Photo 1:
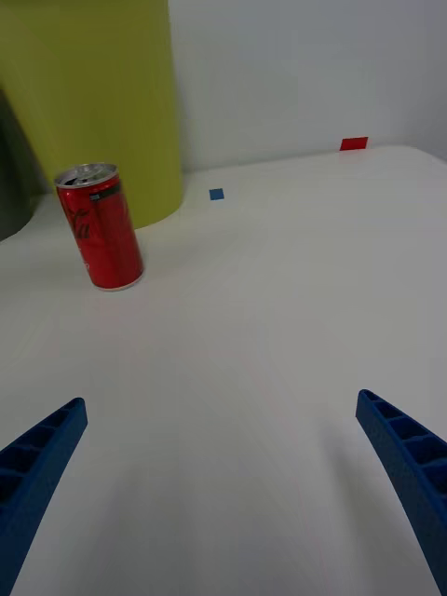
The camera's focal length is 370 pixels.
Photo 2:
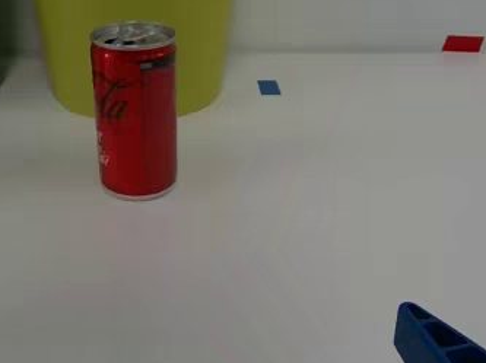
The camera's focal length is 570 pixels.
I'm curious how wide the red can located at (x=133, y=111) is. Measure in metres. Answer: 0.049
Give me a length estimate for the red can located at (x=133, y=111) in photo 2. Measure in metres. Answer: 0.111
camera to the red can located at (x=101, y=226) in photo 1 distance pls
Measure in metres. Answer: 0.302
